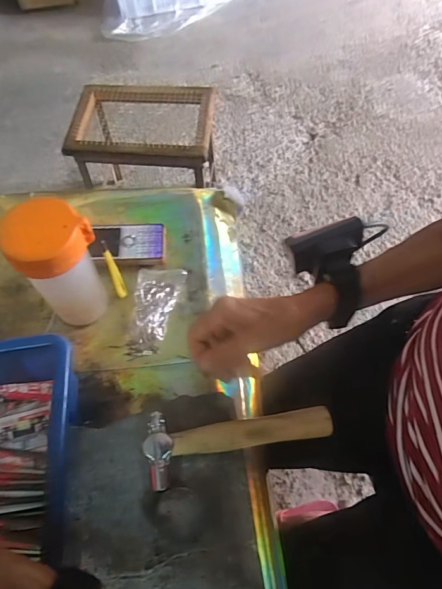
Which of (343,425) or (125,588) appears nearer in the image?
(125,588)

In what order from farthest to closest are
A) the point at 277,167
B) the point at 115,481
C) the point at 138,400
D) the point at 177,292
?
the point at 277,167 > the point at 177,292 > the point at 138,400 > the point at 115,481

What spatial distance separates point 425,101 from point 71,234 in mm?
1558

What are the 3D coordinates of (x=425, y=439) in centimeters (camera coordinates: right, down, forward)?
(15.9, 11.5, 29.0)

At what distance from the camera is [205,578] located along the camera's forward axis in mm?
250

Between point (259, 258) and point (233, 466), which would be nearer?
point (233, 466)

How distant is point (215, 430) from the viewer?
0.30m

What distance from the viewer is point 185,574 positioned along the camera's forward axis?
251mm

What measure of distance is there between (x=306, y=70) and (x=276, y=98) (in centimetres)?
19.4

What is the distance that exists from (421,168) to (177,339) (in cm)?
121.9

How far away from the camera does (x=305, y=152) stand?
4.531ft

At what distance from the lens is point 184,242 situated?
49.2cm

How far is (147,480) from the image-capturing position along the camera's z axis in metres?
0.29

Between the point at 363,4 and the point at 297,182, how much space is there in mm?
1070

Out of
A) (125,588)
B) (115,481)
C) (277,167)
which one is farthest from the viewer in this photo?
(277,167)

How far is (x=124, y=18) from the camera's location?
71.93 inches

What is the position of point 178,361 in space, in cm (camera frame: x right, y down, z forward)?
(-4.7, 7.5, 40.6)

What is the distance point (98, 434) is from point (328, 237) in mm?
268

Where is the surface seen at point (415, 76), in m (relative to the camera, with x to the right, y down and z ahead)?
(0.718, -0.788, 1.568)

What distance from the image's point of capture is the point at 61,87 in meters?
1.57

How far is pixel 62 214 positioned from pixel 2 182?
117.3cm

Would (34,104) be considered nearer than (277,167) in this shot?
No

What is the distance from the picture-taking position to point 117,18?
182.8 centimetres
